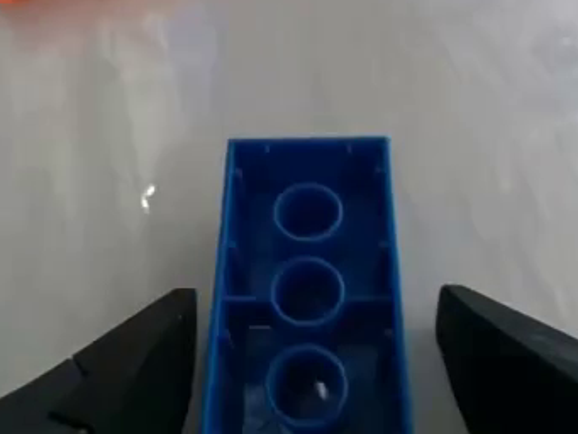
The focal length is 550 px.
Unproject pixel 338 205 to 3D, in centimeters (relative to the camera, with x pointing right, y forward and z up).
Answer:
(0.9, 10.1, 0.2)

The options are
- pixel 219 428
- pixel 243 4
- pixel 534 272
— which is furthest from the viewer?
pixel 243 4

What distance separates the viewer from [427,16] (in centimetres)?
15.5

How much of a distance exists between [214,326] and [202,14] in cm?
10.7

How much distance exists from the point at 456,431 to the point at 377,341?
2.1 centimetres

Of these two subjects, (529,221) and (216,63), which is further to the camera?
(216,63)

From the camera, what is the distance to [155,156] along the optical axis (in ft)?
0.444

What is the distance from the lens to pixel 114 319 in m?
0.113

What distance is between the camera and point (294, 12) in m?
0.160

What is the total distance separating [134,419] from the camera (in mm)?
69

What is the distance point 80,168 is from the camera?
0.443 ft

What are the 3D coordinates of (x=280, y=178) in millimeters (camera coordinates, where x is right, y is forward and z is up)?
(-2, 113, 8)

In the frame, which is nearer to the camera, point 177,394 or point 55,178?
point 177,394

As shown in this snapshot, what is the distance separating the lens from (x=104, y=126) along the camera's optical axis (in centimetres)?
14.2

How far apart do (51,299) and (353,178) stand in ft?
0.226

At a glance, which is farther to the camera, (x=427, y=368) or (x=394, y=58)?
(x=394, y=58)

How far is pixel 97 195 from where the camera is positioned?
5.13 inches

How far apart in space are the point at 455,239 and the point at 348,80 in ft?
0.172

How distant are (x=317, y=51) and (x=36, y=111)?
0.255ft

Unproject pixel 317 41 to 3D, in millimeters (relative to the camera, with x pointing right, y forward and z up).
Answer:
(8, 153, 49)

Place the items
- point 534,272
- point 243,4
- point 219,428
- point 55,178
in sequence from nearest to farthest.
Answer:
point 219,428 → point 534,272 → point 55,178 → point 243,4

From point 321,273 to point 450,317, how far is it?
2.8 cm

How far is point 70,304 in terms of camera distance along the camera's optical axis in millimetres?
116
